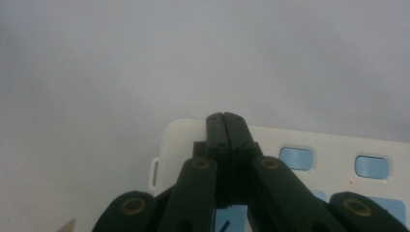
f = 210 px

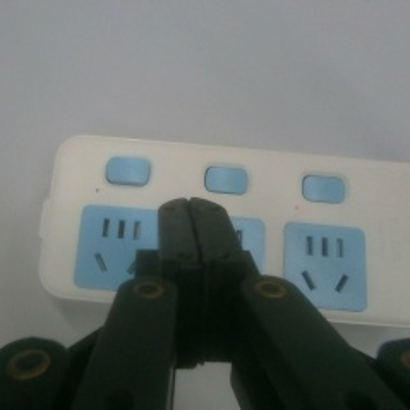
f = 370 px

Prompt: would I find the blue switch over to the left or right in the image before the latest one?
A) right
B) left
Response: A

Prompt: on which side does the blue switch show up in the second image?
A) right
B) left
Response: B

